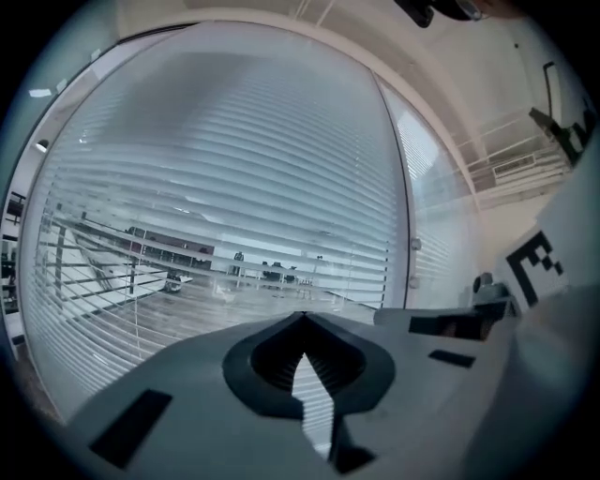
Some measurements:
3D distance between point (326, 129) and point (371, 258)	33cm
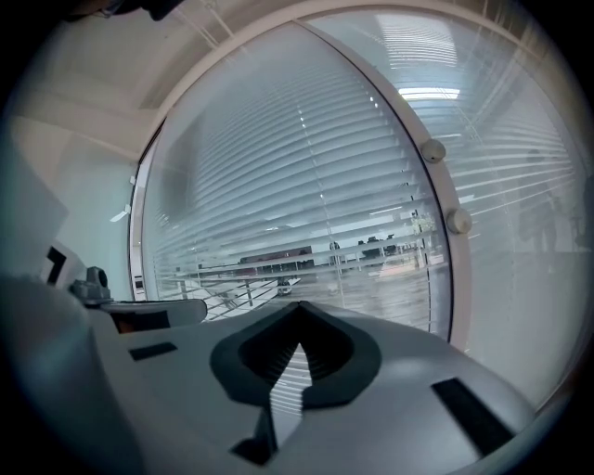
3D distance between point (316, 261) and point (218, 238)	24cm
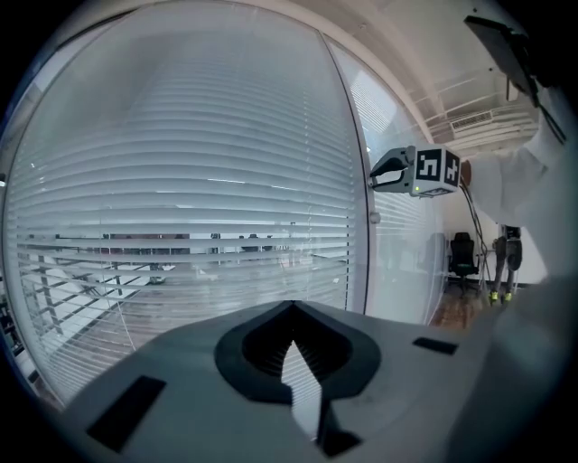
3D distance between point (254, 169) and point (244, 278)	20cm
